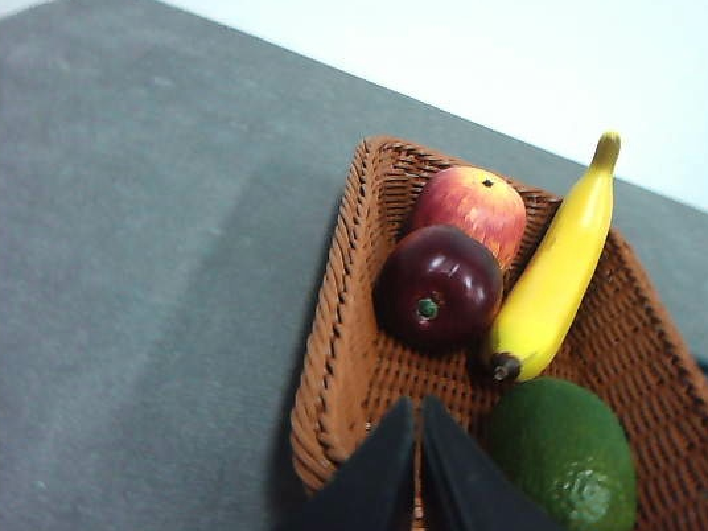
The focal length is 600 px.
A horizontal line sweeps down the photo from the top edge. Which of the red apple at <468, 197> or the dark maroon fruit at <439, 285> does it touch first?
the red apple
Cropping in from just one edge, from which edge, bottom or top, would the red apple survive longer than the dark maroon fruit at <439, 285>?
bottom
